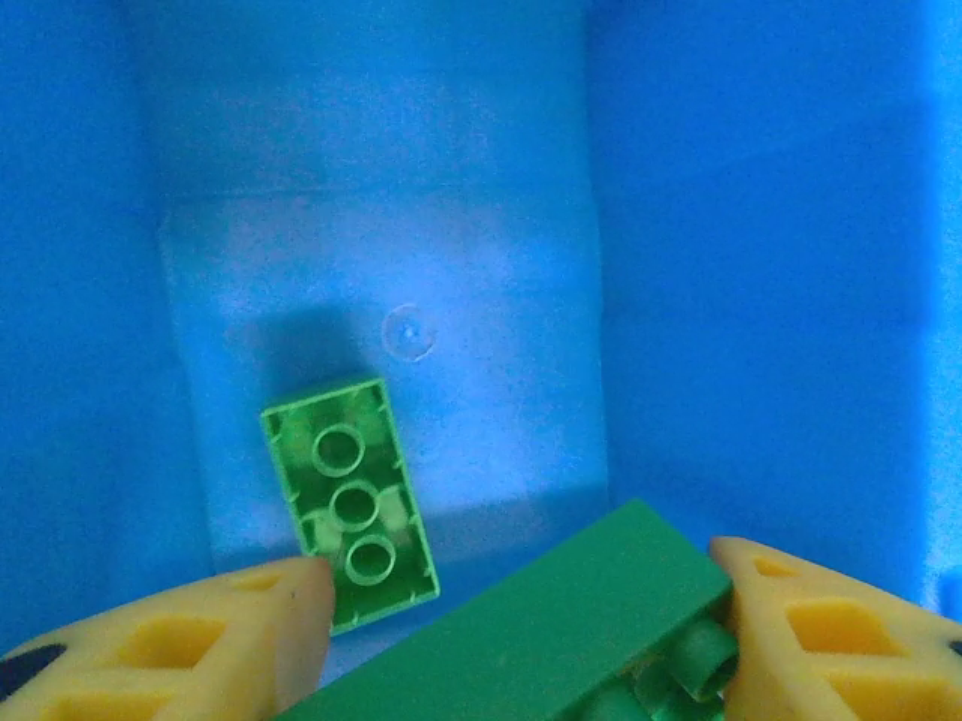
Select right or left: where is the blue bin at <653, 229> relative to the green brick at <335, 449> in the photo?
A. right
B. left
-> A.
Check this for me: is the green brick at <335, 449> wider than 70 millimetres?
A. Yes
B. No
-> B.
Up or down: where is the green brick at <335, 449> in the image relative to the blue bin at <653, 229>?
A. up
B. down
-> B.
